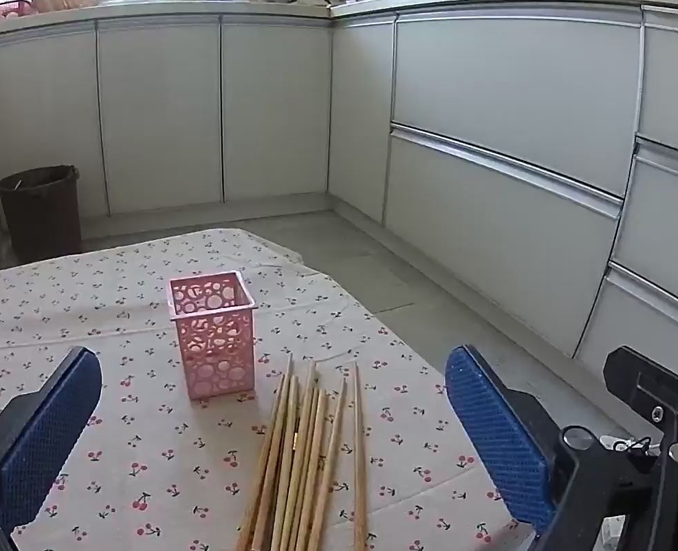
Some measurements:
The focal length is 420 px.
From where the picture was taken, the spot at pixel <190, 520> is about 27.1cm away.
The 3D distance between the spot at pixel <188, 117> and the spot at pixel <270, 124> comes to 29.0cm.
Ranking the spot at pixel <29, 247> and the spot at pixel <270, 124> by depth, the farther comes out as the spot at pixel <270, 124>.
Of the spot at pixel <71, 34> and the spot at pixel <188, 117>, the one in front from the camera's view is the spot at pixel <71, 34>.
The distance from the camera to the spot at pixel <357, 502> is 30.1cm.
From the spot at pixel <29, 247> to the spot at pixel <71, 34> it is 66.3cm.
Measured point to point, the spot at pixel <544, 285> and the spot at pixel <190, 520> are 76.7cm apart.
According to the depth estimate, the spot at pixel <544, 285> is 80.1cm from the camera.
